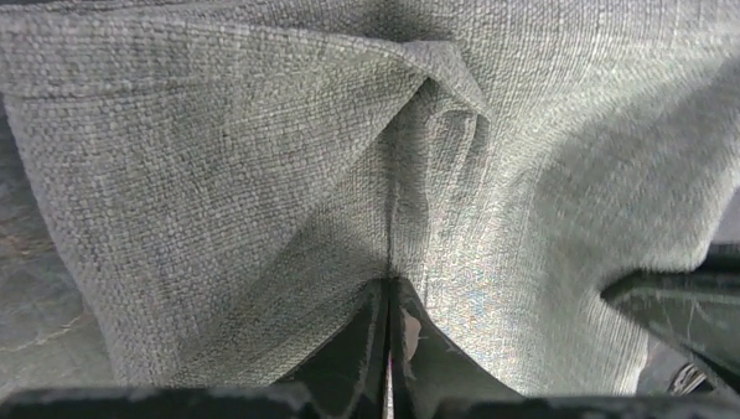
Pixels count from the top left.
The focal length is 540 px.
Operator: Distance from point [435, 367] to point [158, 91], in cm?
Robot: 6.3 centimeters
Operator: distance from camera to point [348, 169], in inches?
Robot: 4.5 inches
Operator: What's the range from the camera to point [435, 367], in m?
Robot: 0.085 meters
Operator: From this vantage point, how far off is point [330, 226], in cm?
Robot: 12.7 centimeters
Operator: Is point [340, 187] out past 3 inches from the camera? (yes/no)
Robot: yes
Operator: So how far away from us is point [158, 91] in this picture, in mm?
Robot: 88 millimeters
